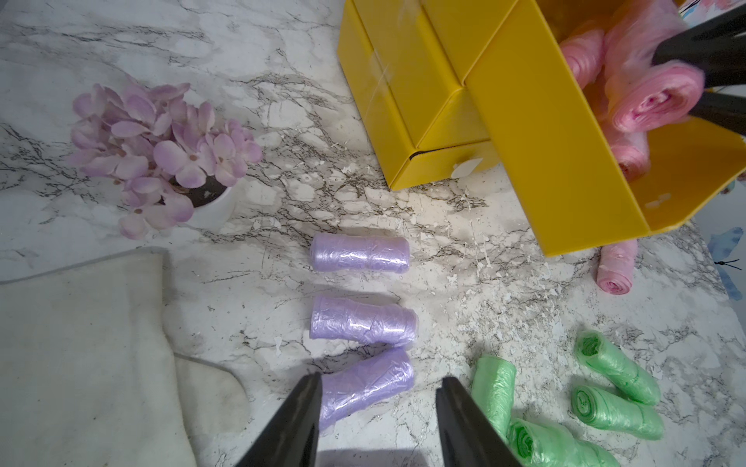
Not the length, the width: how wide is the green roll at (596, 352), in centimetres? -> 3 cm.
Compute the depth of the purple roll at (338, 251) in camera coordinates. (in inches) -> 10 in.
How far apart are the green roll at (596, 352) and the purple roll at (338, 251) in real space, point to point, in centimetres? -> 33 cm.
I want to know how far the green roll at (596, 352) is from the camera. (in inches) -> 12 in.
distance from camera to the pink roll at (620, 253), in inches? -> 15 in.
